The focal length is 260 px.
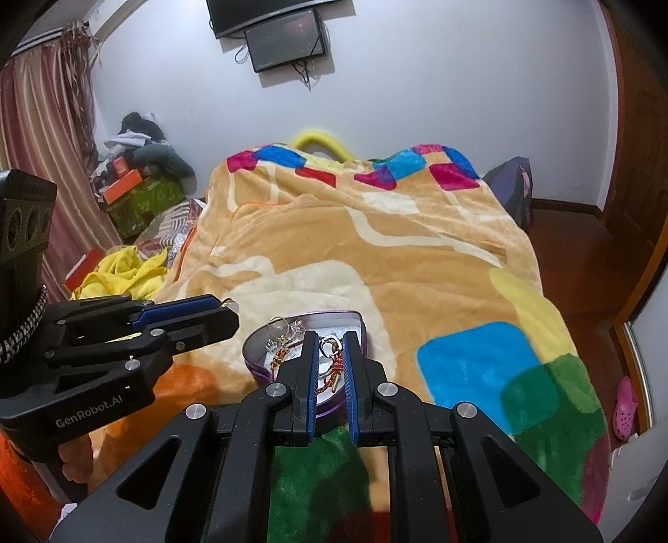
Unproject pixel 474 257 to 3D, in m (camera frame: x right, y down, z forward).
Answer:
(0.178, -0.023, 0.273)

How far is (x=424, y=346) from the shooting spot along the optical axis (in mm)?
199

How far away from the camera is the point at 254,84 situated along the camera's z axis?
3.704ft

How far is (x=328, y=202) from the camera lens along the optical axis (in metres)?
0.38

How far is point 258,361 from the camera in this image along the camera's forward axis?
0.19 m

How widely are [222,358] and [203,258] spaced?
0.37 meters

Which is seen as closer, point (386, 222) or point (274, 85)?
point (386, 222)

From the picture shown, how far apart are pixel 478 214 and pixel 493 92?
1.12 metres

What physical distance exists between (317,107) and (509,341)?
4.695 ft

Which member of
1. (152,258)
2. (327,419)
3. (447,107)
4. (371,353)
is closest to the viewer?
(327,419)

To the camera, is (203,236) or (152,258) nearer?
(203,236)

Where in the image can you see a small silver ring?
[328,345]

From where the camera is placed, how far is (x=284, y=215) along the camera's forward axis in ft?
1.21

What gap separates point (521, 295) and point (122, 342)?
31.6cm

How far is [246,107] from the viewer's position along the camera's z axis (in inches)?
48.51

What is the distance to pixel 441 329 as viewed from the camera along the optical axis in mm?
206

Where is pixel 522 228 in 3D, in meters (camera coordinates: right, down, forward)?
(1.042, -0.254, 1.057)

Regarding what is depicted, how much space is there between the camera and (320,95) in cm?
114.8
